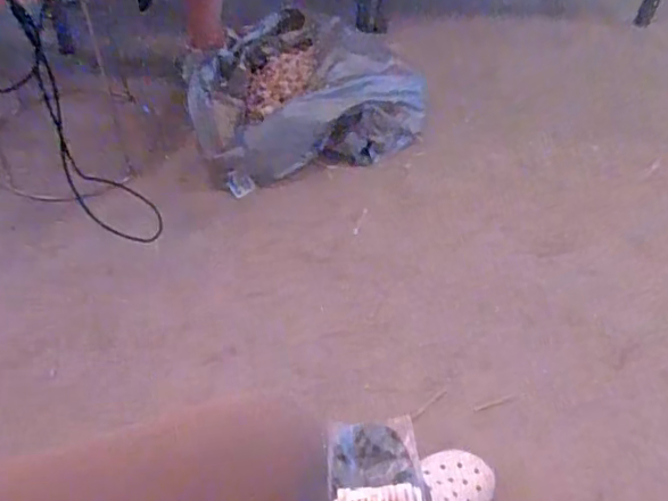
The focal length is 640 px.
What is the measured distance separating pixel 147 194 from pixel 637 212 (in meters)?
1.02

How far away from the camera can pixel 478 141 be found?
1.40m

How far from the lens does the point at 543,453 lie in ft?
3.23

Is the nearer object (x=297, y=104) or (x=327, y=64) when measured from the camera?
(x=297, y=104)

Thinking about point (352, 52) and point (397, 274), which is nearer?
point (397, 274)

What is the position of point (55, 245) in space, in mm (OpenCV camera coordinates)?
(-517, -10, 1164)

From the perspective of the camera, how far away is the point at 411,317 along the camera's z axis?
3.694ft

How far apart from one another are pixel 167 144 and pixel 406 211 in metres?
0.52

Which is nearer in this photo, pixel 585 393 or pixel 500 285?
pixel 585 393

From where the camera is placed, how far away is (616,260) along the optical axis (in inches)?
49.74

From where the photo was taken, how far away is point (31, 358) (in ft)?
3.40

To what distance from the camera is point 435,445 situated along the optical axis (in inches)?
38.70

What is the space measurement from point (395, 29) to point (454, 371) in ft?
2.74

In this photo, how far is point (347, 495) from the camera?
1.376 feet

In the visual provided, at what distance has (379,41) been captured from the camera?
144.7 cm

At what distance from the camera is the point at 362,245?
1232 millimetres

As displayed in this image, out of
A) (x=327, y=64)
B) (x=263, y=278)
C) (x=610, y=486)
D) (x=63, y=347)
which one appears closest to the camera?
(x=610, y=486)

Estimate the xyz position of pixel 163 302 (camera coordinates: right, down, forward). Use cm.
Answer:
(-30.3, 9.2, 112.3)

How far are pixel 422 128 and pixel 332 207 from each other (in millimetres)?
281

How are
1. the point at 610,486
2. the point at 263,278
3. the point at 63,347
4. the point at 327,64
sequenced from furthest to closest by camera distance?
the point at 327,64 → the point at 263,278 → the point at 63,347 → the point at 610,486

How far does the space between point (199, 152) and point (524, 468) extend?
0.85m

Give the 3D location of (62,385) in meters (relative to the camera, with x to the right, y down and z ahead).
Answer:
(-0.437, 0.216, 1.015)

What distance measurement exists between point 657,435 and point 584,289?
11.26 inches
